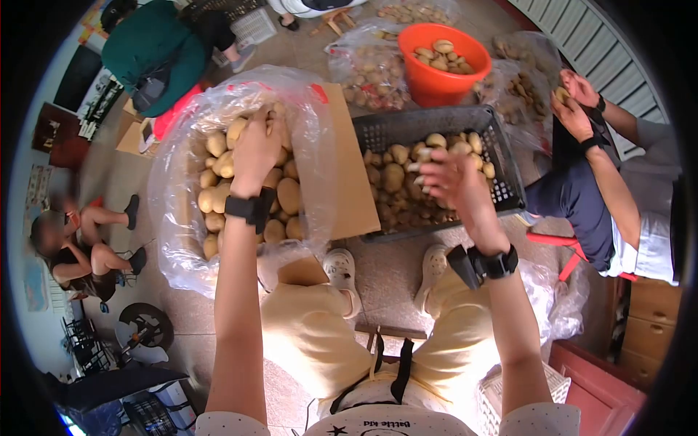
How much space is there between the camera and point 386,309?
77.7 centimetres

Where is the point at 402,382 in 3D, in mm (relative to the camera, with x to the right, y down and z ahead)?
(114, 316, 376)

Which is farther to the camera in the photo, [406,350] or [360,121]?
[360,121]

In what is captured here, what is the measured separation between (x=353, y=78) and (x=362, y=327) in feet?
3.349

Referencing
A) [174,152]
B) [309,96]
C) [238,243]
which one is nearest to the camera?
[238,243]

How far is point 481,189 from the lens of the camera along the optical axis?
0.238m

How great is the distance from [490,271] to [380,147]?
0.590m

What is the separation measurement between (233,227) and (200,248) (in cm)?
27.0

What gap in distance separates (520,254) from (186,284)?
1108 mm

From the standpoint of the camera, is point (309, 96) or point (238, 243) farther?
point (309, 96)

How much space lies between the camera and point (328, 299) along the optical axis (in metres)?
0.448

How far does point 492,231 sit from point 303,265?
0.324m

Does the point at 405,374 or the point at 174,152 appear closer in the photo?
the point at 405,374

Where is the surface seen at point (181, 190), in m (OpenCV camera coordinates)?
(-0.392, -0.094, 0.418)

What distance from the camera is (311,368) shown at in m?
0.346

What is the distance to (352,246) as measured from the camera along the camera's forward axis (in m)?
0.820

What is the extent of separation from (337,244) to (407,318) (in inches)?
14.92

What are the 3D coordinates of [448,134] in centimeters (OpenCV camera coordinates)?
(36.6, -34.6, 69.9)

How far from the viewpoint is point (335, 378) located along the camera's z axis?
0.386 m

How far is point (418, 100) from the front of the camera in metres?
0.811

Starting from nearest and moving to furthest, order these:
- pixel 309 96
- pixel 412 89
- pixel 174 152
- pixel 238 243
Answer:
pixel 238 243
pixel 309 96
pixel 174 152
pixel 412 89

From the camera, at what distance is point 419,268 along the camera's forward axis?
0.787 m

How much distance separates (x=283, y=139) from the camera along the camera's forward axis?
41.9 centimetres
